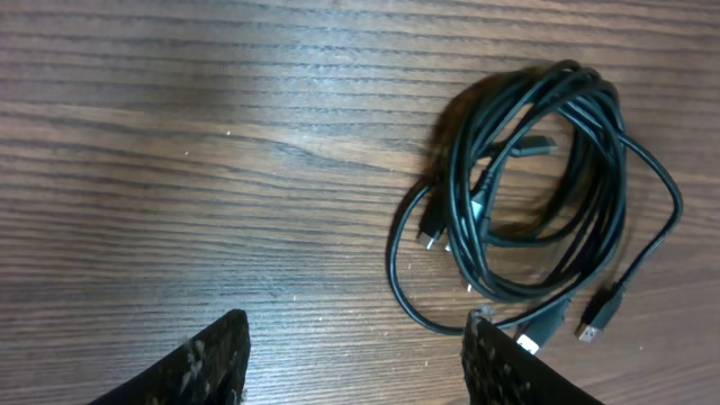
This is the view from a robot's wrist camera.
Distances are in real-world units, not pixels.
Judging from the image, how far is the spot at (548, 309) from the spot at (471, 300)?
Answer: 0.050 m
The spot at (70, 277) and the spot at (685, 196): how much farther off is the second one?
Answer: 0.106 m
The spot at (685, 196) is how far from the spot at (70, 277)?
Answer: 0.374 m
Of the spot at (471, 300) and the spot at (146, 188), which one is farther from the camera?
Answer: the spot at (471, 300)
Could you figure out which of the spot at (548, 309) and the spot at (242, 250) is farther away?
Answer: the spot at (548, 309)
